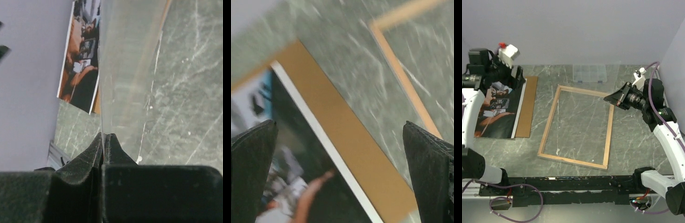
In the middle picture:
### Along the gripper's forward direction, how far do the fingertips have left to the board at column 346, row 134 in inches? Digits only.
5.5

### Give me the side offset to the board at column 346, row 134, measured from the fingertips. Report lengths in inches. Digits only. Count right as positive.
0.1

